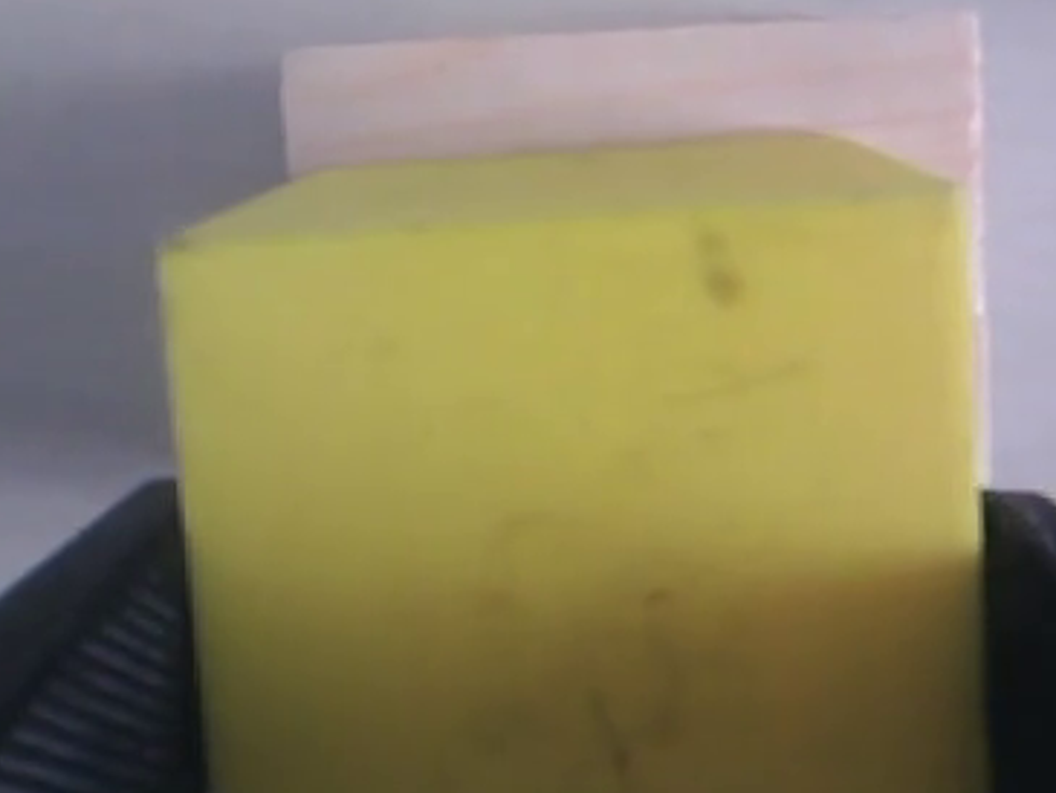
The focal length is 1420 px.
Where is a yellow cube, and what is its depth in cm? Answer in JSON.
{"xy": [580, 450], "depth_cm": 10.4}
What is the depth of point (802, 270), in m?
0.104
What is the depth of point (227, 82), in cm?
24.2
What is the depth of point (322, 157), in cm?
16.3
